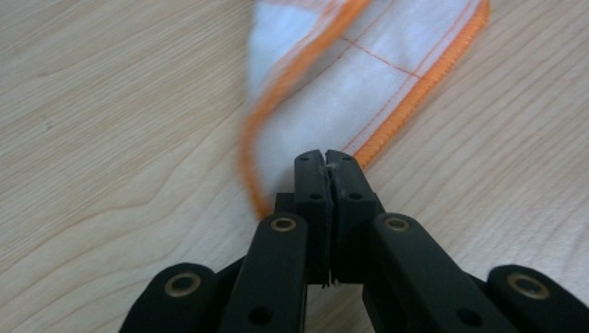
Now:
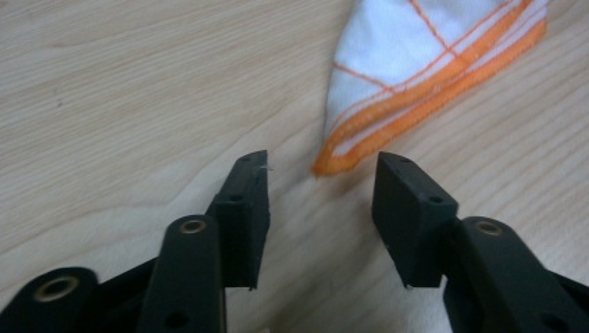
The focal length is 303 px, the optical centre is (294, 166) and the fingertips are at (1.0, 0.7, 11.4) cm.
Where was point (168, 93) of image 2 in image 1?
[142, 102]
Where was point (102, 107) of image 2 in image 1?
[85, 124]
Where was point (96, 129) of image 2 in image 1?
[82, 145]
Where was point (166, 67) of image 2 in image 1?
[138, 78]
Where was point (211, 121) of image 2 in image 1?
[182, 121]
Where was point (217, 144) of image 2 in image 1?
[189, 142]
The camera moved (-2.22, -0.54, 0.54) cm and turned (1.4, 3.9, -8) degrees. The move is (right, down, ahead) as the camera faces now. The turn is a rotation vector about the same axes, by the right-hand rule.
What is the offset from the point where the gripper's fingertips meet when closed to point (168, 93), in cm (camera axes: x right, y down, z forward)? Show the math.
Same point in image 1: (142, 102)
Lens distortion: small
With the camera's turn undone = (142, 102) rotated by (-1.4, -3.9, 8) degrees = (127, 85)
Disparity in x = 127 - 168 = -41 px
Pixels from centre = 127 - 294 = -167 px
Depth = (focal length * move right - pixels from centre * move ahead) / disparity = (303 * (-2.22) - (-167) * 0.54) / (-41) = (-672.66 - (-90.18)) / (-41) = -582.48 / (-41) = 14.2 cm
Right of the camera = (x - centre x) * depth / focal length = (168 - 294) * 14.2 / 303 = -5.9 cm
Down from the camera = (y - centre y) * depth / focal length = (93 - 166) * 14.2 / 303 = -3.4 cm
From the fingertips = (right, down, depth) - fingertips = (-5.9, -3.4, 14.2) - (1.0, 0.7, 11.4) = (-6.9, -4.1, 2.8) cm
Is that point where the fingertips would close? no
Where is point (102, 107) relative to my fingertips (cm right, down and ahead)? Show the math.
Same point in image 1: (85, 124)
Lens distortion: small
With the camera's turn undone = (85, 124) rotated by (-1.4, -3.9, 8) degrees = (62, 98)
Disparity in x = 62 - 102 = -40 px
Pixels from centre = 62 - 294 = -232 px
Depth = (focal length * move right - pixels from centre * move ahead) / disparity = (303 * (-2.22) - (-232) * 0.54) / (-40) = (-672.66 - (-125.28)) / (-40) = -547.38 / (-40) = 13.7 cm
Right of the camera = (x - centre x) * depth / focal length = (102 - 294) * 13.7 / 303 = -8.7 cm
Down from the camera = (y - centre y) * depth / focal length = (107 - 166) * 13.7 / 303 = -2.7 cm
From the fingertips = (right, down, depth) - fingertips = (-8.7, -2.7, 13.7) - (1.0, 0.7, 11.4) = (-9.7, -3.4, 2.3) cm
Is that point where the fingertips would close? no
